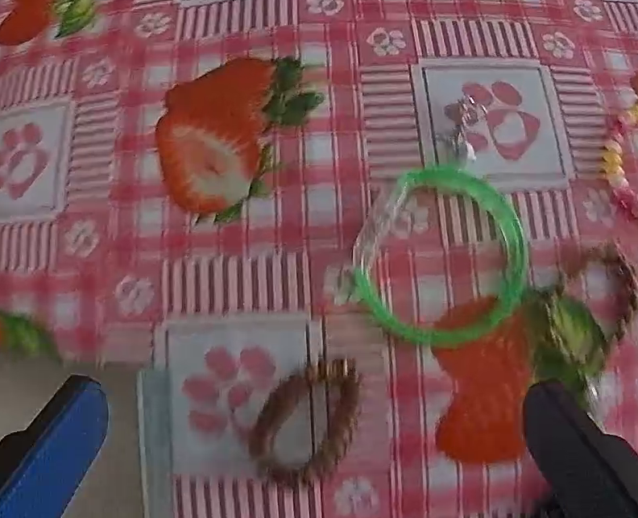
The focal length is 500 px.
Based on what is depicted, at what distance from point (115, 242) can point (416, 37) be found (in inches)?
7.30

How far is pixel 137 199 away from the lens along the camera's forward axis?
0.754 ft

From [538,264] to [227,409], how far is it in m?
0.155

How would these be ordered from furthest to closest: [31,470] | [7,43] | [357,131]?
[7,43]
[357,131]
[31,470]

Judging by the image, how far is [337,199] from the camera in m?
0.224

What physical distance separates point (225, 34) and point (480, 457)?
24.6 centimetres

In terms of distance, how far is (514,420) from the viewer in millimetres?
202

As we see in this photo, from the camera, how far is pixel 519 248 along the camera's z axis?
21.5 cm

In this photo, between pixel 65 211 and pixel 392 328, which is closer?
pixel 392 328

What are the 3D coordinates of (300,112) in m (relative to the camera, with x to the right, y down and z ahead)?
(-0.009, -0.071, 0.233)

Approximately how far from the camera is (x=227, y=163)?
23.1cm

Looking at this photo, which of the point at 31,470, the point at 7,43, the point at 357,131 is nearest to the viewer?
the point at 31,470

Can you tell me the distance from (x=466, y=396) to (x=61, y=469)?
0.167 meters

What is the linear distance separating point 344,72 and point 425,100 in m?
0.043

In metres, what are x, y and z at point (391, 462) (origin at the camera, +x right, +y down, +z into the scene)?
(0.031, 0.089, 0.202)

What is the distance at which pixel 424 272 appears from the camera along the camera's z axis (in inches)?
8.52

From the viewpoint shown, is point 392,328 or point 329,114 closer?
point 392,328

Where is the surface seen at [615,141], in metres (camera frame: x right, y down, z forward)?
(0.153, -0.059, 0.218)

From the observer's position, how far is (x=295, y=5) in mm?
245

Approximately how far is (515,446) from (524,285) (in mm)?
73

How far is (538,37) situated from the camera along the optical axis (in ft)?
0.775

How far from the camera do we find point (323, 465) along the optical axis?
0.649 feet

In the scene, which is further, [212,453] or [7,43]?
[7,43]
